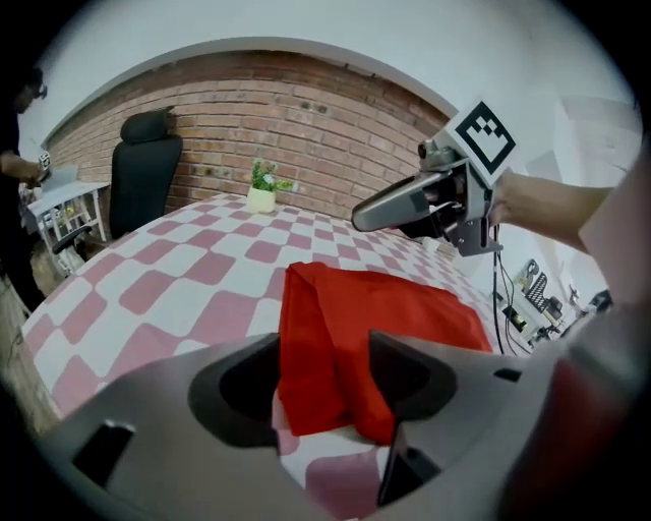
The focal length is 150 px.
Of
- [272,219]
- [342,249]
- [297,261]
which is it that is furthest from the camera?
[272,219]

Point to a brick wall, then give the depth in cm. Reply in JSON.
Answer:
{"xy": [305, 122], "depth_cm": 50.4}

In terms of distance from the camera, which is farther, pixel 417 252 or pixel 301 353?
pixel 417 252

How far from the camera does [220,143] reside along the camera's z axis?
50.2cm

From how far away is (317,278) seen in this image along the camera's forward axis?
237mm

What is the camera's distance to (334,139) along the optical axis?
0.548 m

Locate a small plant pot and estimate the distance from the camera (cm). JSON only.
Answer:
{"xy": [262, 193], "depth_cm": 47.2}

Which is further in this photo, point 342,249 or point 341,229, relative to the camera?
point 341,229

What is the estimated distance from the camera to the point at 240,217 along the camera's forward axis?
0.419m

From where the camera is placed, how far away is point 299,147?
55.4 centimetres

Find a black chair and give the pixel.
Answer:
[142,173]

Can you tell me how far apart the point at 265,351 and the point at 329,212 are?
2.279ft

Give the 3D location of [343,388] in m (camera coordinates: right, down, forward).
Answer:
(0.016, 0.130, 0.127)

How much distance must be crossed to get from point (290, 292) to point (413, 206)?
192mm

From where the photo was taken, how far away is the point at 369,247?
501 millimetres

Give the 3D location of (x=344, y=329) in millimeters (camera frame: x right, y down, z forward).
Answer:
(20, 83, 172)

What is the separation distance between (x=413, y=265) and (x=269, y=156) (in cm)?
71.9

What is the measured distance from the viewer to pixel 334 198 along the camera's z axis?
0.677m

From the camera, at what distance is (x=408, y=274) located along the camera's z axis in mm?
413

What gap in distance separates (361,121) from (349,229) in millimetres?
474
